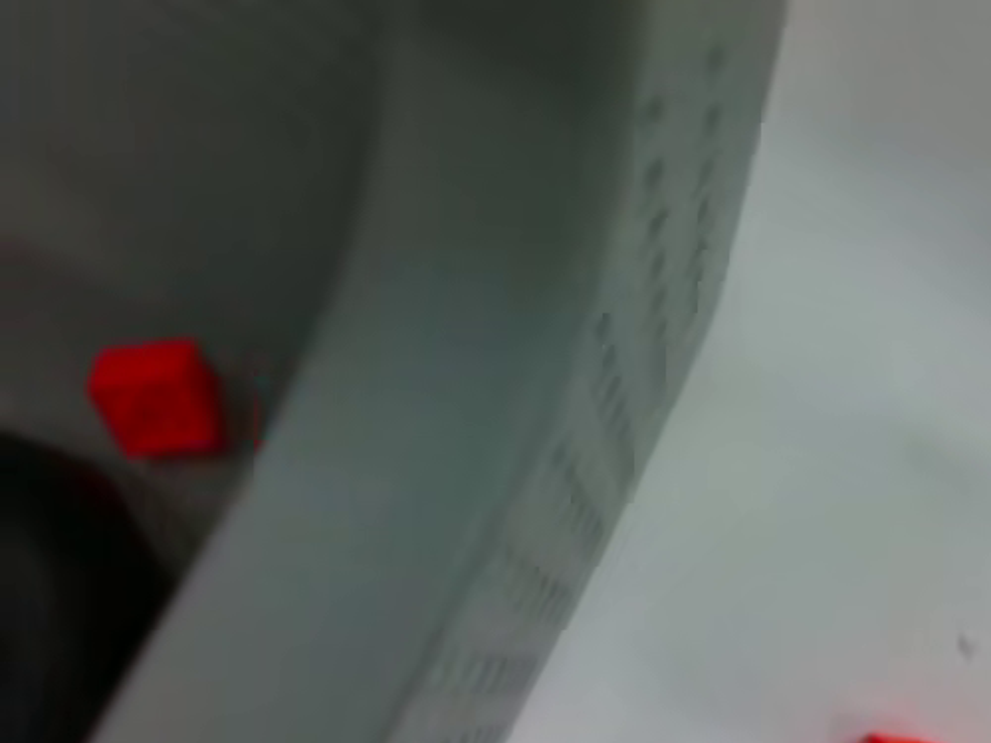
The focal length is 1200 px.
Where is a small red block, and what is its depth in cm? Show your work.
Location: (155, 397)
Opposite edges: (147, 343), (162, 457)
Span in the image = sqrt((162 - 147)^2 + (457 - 343)^2) = 115 px
Physical span ≈ 1.9 cm
Distance from the camera = focal length * physical span / span in the image = 1200 * 1.9 / 115 = 19.8 cm
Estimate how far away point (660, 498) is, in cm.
20.5
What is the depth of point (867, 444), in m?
0.205
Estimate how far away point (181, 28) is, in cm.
21.8
